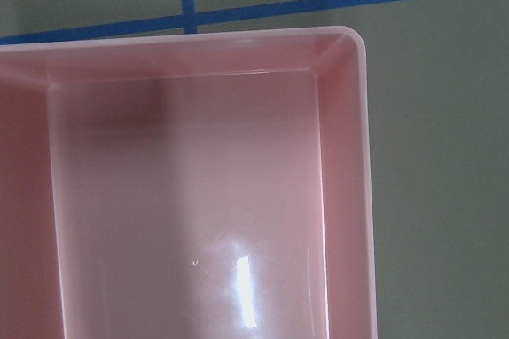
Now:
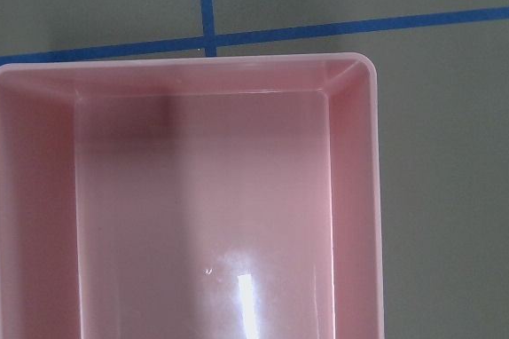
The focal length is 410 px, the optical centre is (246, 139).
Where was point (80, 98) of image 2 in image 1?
[52, 83]
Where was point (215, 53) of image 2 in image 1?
[196, 32]
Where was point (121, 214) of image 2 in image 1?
[102, 206]
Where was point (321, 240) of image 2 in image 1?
[312, 227]
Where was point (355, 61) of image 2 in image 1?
[341, 35]
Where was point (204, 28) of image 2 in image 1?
[183, 6]
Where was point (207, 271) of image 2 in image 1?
[194, 263]
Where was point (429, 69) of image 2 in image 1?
[425, 44]
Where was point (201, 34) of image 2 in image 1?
[180, 12]
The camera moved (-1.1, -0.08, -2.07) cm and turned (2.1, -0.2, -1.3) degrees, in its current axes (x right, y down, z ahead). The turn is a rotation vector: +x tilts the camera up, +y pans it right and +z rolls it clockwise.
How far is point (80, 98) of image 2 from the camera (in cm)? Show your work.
Match in image 1: (52, 83)
Lens distortion: small
Corrected for the turn = (52, 83) rotated by (-2.1, 0.2, 1.3) degrees = (56, 94)
Parallax in x = 56 − 80 = -24 px
Pixels from centre = 56 − 246 = -190 px
Depth = (focal length × move right − pixels from centre × move ahead) / parallax = (410 × (-1.1) − (-190) × (-2.07)) / (-24) = (-451 − 393.3) / (-24) = -844.3 / (-24) = 35.2 cm
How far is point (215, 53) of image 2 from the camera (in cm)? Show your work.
Match in image 1: (196, 32)
Lens distortion: small
Corrected for the turn = (196, 32) rotated by (-2.1, 0.2, 1.3) degrees = (200, 47)
Parallax in x = 200 − 215 = -15 px
Pixels from centre = 200 − 246 = -46 px
Depth = (focal length × move right − pixels from centre × move ahead) / parallax = (410 × (-1.1) − (-46) × (-2.07)) / (-15) = (-451 − 95.22) / (-15) = -546.22 / (-15) = 36.4 cm
